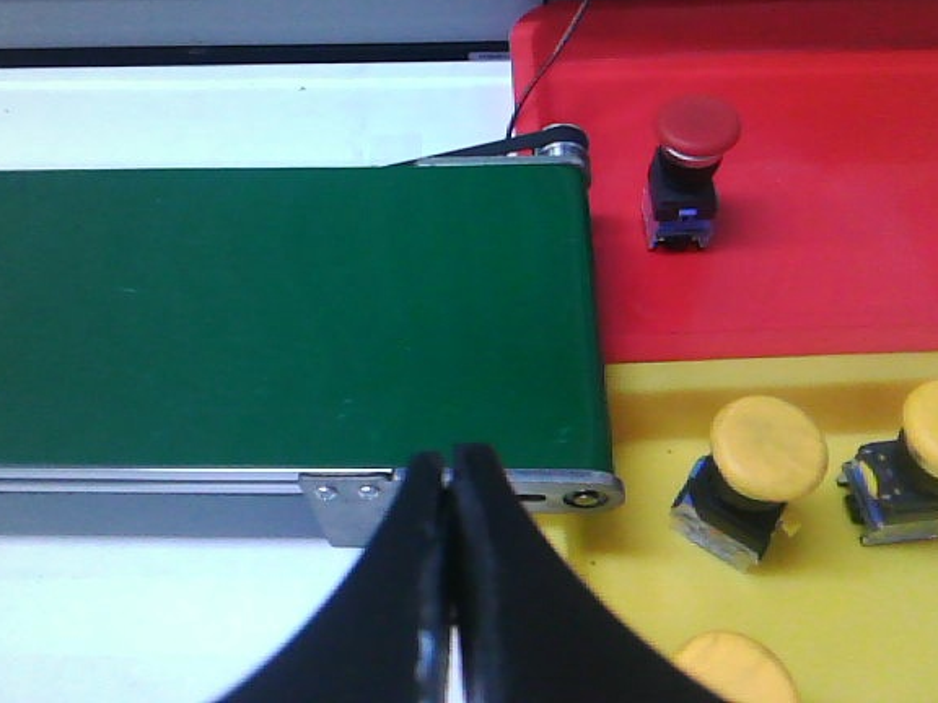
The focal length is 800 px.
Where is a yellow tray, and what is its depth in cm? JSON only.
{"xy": [867, 625], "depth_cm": 30.3}
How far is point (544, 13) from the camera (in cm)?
48.7
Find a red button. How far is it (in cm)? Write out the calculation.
Pixel: (701, 126)
Edges: (657, 126), (740, 126)
Size in pixels = 740 - 657 = 83 px
True size ≈ 3.6 cm
Distance from the camera = focal length · true size / size in pixels = 800 · 3.6 / 83 = 34.7 cm
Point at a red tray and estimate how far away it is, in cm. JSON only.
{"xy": [837, 254], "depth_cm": 40.3}
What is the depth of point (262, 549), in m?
0.339
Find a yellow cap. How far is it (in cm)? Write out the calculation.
Pixel: (766, 446)
Edges: (743, 397), (794, 499)
Size in pixels = √((794 - 743)² + (499 - 397)²) = 114 px
True size ≈ 3.7 cm
Distance from the camera = focal length · true size / size in pixels = 800 · 3.7 / 114 = 26.0 cm
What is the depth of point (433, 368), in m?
0.304
